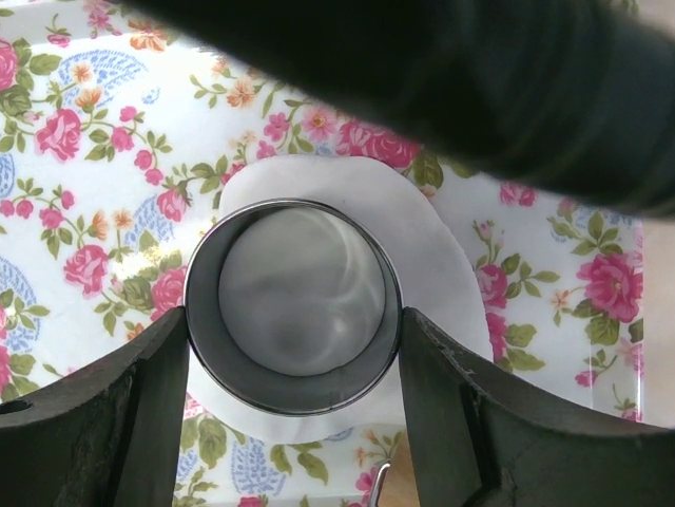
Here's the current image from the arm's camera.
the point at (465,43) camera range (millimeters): 156
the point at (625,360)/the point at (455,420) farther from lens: point at (625,360)
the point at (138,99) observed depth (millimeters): 171
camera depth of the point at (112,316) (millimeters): 180
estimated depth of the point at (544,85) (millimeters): 151
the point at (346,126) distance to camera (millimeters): 173
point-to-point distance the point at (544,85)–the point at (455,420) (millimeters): 115
